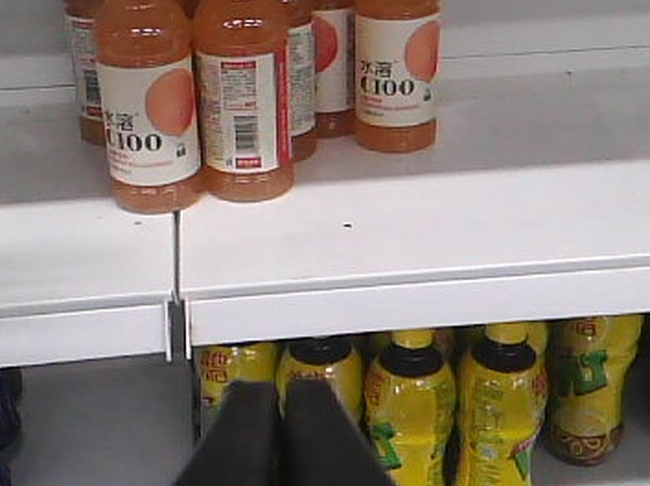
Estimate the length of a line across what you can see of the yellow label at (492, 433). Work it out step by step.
Physical span ≈ 5.4 cm
Edges: (459, 430), (535, 437)
Apparent span = √((535 - 459)² + (437 - 430)²) = 76 px
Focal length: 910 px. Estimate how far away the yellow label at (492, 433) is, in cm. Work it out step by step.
Depth = focal length × physical span / apparent span = 910 × 5.4 / 76 = 64.7 cm
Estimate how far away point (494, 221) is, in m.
0.60
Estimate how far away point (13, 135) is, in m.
0.75
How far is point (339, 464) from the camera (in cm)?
9.3
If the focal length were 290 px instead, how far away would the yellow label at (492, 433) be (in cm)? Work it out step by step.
Depth = focal length × physical span / apparent span = 290 × 5.4 / 76 = 20.6 cm
